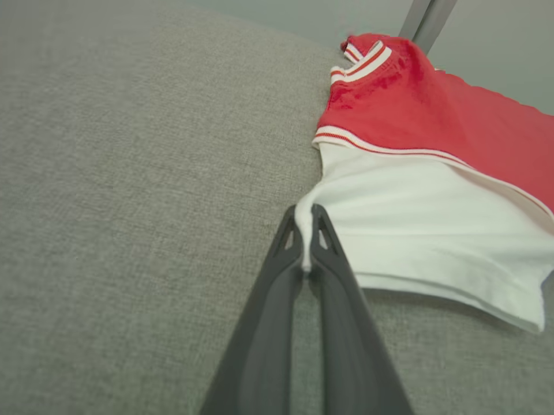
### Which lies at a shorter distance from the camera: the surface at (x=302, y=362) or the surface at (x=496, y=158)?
the surface at (x=302, y=362)

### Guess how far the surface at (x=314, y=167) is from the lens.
17.0 cm

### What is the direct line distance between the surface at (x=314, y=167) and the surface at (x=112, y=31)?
21.7 cm

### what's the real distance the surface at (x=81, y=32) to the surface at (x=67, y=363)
25.3 cm

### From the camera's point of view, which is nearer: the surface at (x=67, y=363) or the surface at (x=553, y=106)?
the surface at (x=67, y=363)

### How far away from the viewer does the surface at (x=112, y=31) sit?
23.8 cm

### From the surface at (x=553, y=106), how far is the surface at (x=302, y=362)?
86.2 cm

